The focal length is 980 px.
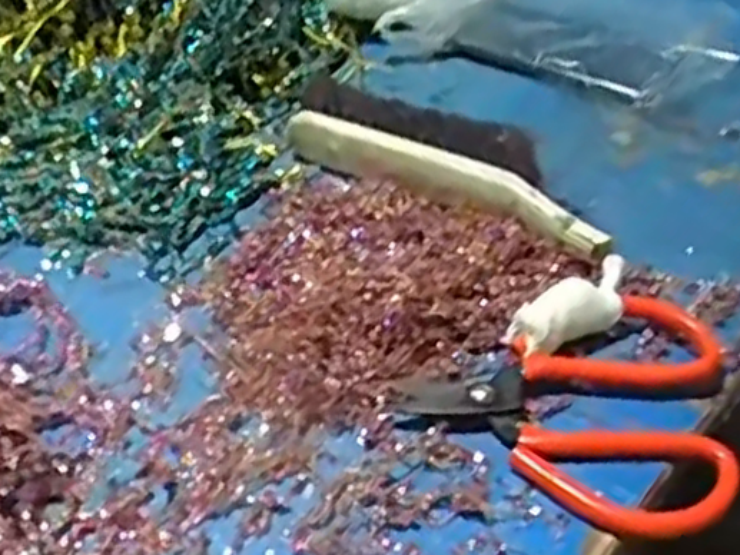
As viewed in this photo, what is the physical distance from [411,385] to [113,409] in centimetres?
16.0

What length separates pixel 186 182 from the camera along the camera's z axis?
0.64m

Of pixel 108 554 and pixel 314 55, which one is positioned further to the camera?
pixel 314 55

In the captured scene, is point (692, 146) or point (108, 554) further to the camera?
point (692, 146)

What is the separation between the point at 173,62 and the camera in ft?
2.28

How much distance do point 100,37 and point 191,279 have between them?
0.776 ft

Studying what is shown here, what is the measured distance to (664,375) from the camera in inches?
19.79

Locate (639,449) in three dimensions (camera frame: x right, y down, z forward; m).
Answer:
(0.132, 0.084, 0.480)

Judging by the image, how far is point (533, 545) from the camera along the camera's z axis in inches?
17.91

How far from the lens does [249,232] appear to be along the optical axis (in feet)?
2.06

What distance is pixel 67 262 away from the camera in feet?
2.06

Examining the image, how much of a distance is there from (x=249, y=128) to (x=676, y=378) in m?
0.36

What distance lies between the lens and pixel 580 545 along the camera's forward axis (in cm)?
45.3

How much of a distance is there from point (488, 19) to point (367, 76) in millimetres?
107

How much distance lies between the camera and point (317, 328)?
53.7 cm

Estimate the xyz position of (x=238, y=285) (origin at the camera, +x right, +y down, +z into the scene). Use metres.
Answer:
(-0.078, 0.005, 0.582)

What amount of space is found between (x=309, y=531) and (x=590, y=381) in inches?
6.49

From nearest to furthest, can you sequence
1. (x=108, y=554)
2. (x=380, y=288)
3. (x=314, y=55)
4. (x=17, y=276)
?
(x=108, y=554), (x=380, y=288), (x=17, y=276), (x=314, y=55)

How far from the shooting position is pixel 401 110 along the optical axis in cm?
65.3

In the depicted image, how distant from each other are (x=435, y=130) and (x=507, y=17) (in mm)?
187

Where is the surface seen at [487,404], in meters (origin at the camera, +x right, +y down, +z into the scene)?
(0.060, 0.064, 0.499)

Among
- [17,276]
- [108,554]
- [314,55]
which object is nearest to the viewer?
[108,554]

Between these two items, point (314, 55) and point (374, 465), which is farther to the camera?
point (314, 55)
